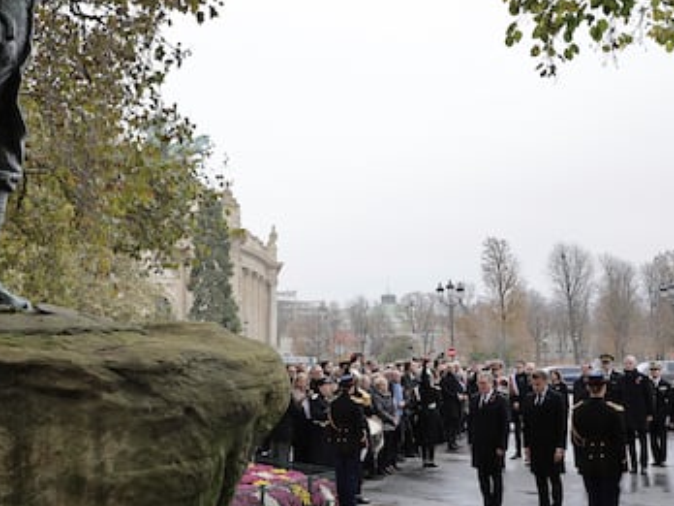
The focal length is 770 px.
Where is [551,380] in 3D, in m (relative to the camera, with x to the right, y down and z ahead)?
(3.30, 1.97, 12.30)

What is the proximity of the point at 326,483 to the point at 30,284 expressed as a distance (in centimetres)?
597

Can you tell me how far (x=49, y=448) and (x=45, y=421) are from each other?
13 centimetres

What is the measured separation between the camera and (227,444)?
14.1ft

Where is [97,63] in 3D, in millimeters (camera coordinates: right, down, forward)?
(-3359, -2661, 10572)

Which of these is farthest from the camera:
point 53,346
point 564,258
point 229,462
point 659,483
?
point 564,258

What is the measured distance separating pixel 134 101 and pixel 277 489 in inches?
228

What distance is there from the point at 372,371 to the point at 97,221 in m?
9.64

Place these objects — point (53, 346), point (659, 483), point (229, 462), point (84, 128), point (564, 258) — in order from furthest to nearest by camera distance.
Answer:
1. point (564, 258)
2. point (659, 483)
3. point (84, 128)
4. point (229, 462)
5. point (53, 346)

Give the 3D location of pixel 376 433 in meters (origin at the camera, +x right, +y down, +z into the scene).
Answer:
(0.75, 3.48, 15.24)

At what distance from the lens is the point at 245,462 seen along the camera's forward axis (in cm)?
470

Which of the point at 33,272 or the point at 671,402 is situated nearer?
the point at 33,272

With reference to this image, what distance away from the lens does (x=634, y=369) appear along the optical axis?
16.9m

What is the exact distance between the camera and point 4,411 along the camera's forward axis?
11.0ft

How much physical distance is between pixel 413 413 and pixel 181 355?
53.4 feet

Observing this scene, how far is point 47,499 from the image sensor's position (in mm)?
3487

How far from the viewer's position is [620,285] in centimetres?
7261

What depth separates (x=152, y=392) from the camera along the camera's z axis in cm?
385

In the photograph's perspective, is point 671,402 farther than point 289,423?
Yes

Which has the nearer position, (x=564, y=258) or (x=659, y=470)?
(x=659, y=470)

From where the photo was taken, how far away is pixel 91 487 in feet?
11.8

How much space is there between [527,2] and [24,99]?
269 inches

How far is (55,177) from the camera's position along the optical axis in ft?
35.6
